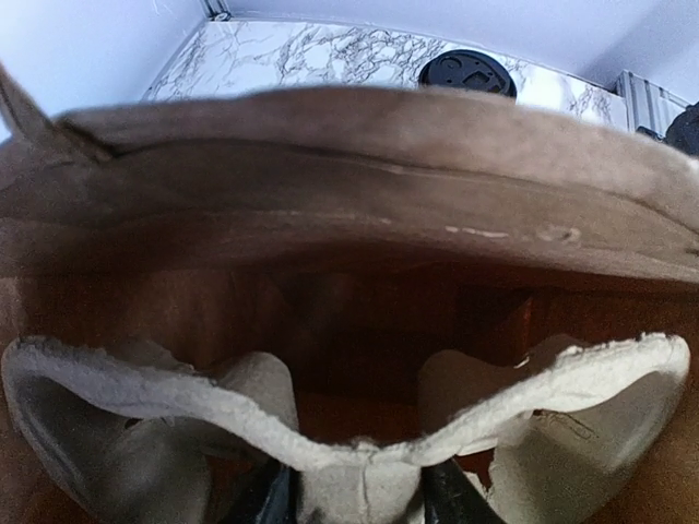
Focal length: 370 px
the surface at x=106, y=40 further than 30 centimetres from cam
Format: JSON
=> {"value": true}
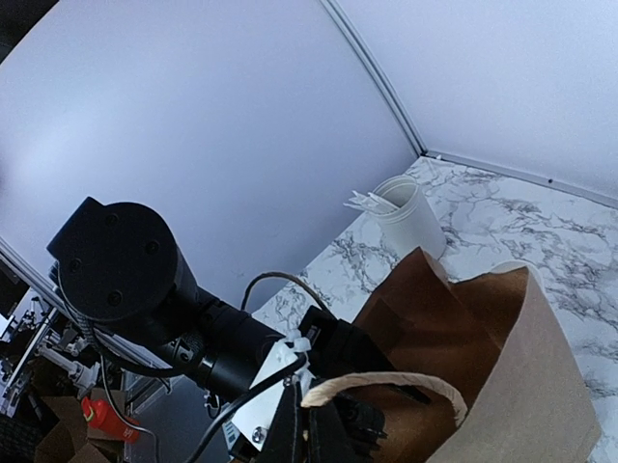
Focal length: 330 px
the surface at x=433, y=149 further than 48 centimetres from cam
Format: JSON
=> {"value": true}
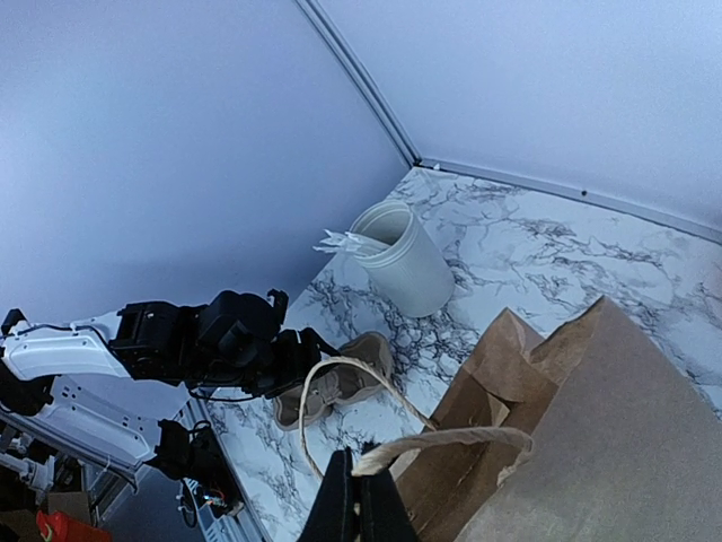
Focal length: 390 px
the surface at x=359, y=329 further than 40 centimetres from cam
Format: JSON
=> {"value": true}
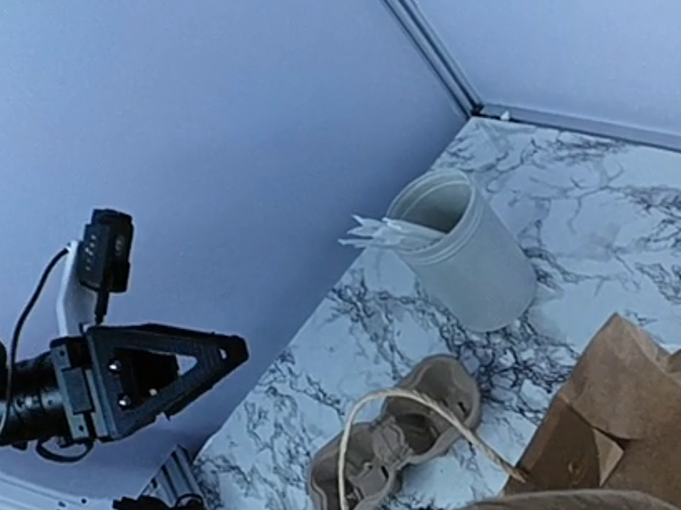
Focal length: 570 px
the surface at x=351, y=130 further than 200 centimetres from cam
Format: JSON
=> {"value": false}
